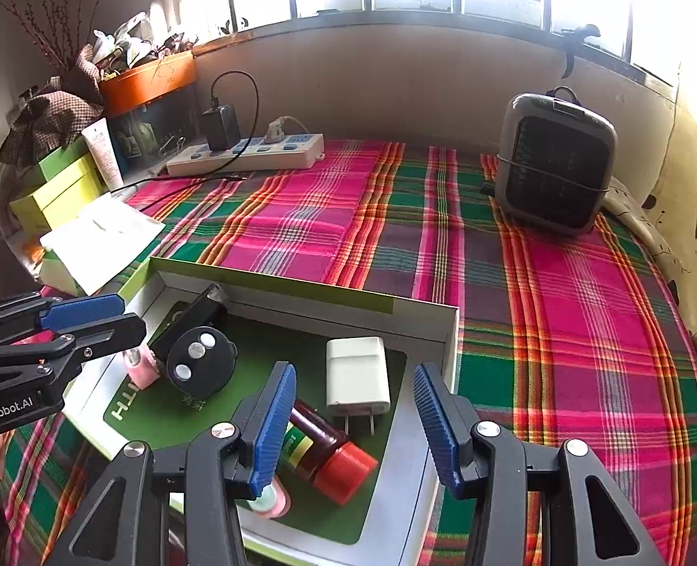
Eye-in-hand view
(1) Pixel x=506, y=406 and pixel x=438, y=533: which one is nearer to the camera?
Solution: pixel x=438, y=533
(2) Can you tell how far pixel x=315, y=344 is from the camera, in millimeters?
Solution: roughly 198 mm
(3) camera to pixel x=163, y=271 distance pls
In millimeters, please.
Solution: roughly 233 mm
(4) How much distance separates the camera from pixel x=355, y=244, in millimeters?
Solution: roughly 271 mm
(5) how far is pixel x=506, y=406 from pixel x=588, y=401 in real life
In millimeters, please.
Solution: roughly 66 mm
